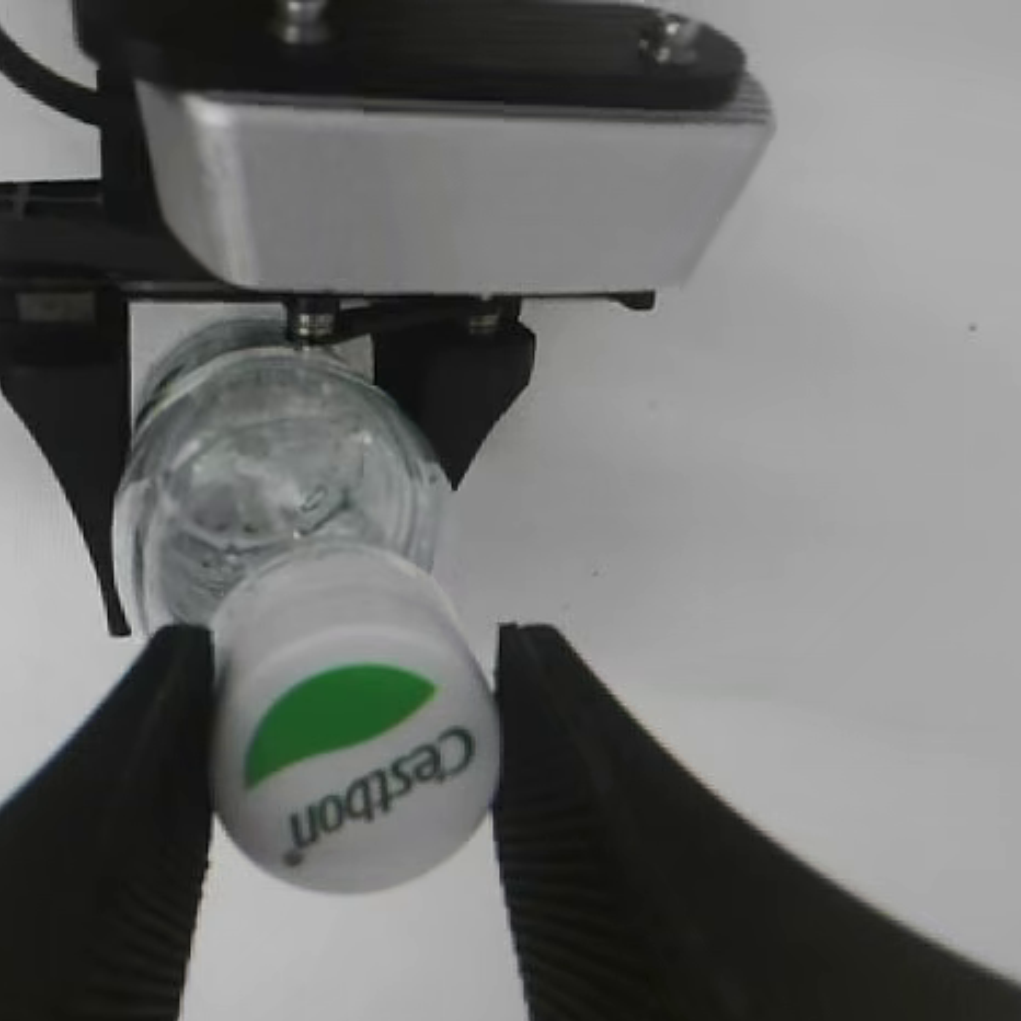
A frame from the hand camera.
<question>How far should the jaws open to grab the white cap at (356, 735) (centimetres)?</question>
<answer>Somewhere near 2.9 cm.</answer>
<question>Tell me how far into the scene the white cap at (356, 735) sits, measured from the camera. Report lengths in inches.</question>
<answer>Depth: 4.4 in.</answer>
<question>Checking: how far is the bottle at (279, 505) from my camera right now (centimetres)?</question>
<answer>The depth is 16.9 cm.</answer>
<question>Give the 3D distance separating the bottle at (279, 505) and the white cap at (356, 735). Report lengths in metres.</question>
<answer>Around 0.064 m, point to point.</answer>
